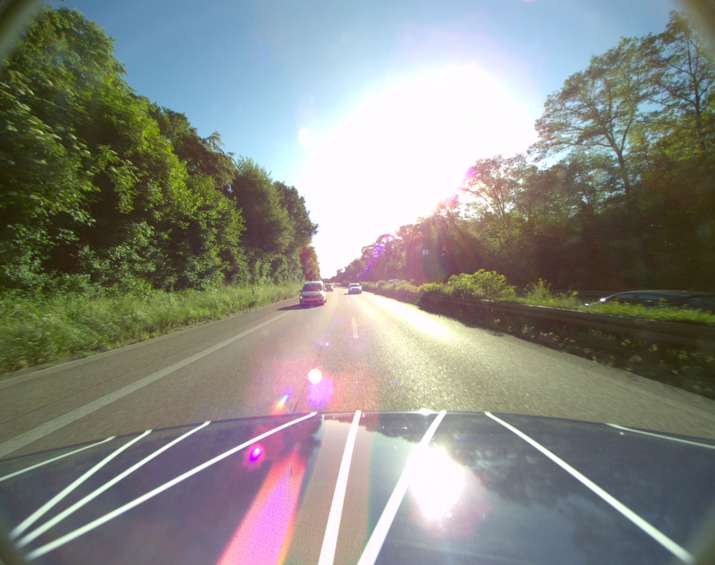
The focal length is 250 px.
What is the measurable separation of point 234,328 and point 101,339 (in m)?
3.81

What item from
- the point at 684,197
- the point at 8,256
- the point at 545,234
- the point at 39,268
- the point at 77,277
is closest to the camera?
the point at 8,256

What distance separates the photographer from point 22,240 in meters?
7.92

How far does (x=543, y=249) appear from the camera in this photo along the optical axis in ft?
82.8

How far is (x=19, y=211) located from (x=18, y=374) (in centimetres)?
605

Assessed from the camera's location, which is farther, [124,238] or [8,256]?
[124,238]

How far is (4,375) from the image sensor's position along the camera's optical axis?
4752mm

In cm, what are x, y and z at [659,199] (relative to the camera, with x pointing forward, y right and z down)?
(1699, 2035, -582)

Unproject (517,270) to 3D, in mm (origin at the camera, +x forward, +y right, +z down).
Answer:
(32071, 20250, -1860)

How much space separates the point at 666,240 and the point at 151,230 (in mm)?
30031

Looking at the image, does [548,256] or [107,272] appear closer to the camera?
[107,272]

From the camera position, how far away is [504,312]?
7.82 metres

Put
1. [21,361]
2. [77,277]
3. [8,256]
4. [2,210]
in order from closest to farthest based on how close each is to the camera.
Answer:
[21,361] < [2,210] < [8,256] < [77,277]

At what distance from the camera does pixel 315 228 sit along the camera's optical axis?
5418cm

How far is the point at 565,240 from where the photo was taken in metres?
25.1

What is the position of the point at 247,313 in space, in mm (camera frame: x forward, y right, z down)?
(15764, -7022, 1759)

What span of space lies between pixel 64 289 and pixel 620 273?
110 feet

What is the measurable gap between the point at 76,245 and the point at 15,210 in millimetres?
2787

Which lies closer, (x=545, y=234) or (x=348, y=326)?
(x=348, y=326)

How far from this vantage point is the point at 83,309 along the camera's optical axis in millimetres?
8539

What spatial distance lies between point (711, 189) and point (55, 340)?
28.6 meters

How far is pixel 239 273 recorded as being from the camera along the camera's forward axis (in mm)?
24287

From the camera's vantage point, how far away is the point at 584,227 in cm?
2302
